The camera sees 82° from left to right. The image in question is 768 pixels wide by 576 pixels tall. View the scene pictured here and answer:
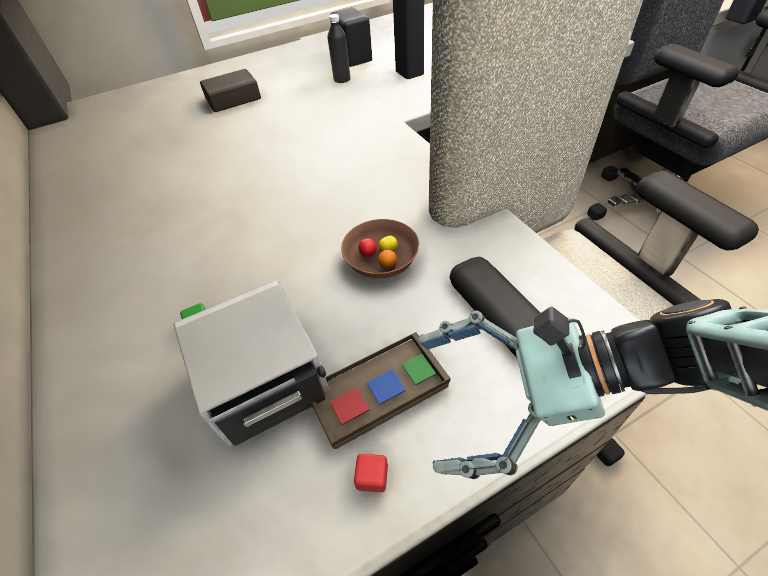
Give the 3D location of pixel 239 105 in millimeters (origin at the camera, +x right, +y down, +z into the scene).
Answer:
(-525, -663, 1603)

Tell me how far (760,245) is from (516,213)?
1.640m

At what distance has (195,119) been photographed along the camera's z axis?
1555 millimetres

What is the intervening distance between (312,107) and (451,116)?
2.710ft

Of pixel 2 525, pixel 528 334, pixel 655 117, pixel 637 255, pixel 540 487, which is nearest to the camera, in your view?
pixel 528 334

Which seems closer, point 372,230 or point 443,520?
point 443,520

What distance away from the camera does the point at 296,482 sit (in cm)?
73.2

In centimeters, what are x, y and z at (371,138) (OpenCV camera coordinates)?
(-4.0, -47.6, 140.4)

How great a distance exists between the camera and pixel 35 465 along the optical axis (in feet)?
2.554

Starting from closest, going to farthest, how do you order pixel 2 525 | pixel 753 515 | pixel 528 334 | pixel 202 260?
pixel 528 334
pixel 2 525
pixel 202 260
pixel 753 515

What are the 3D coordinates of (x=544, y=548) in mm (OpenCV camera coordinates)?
(480, 779, 1320)

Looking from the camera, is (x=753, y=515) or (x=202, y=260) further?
(x=753, y=515)

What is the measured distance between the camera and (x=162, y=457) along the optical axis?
774 mm

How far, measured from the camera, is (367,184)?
1249 mm

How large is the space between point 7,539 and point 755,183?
3.172m

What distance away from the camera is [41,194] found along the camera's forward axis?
1316mm

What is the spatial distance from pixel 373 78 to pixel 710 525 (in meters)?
1.861

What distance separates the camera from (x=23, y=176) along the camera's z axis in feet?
4.435

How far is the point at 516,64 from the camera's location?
850mm

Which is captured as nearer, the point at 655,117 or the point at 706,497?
the point at 706,497

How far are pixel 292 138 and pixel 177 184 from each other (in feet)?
1.258

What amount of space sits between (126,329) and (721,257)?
2.366 metres

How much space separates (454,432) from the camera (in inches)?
30.35
